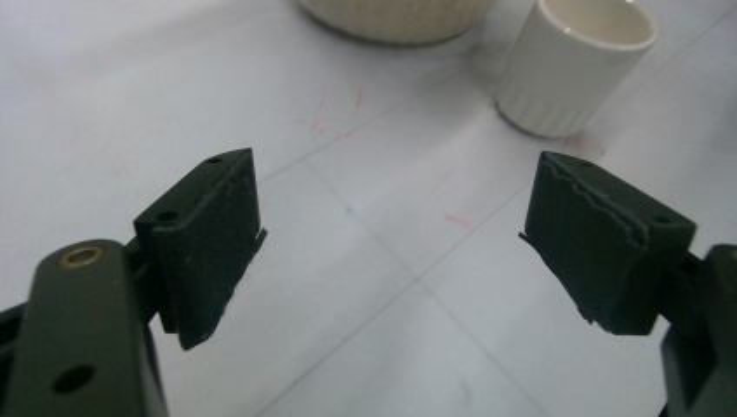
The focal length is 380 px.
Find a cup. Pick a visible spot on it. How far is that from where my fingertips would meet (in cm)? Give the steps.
Where the fingertips would meet: pixel (385, 192), depth ≈ 10.8 cm
Cup: pixel (584, 40), depth ≈ 18.4 cm
Forward = object depth − fingertip depth = 18.4 − 10.8 = 7.6 cm
Right of the fingertips ≈ 10.1 cm
Down from the fingertips ≈ -7.8 cm
Distance = √(forward² + right² + down²) = √(7.6² + 10.1² + (-7.8)²) = 14.9 cm
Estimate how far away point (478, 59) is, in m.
0.280
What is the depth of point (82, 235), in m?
0.173
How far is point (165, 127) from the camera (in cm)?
21.5
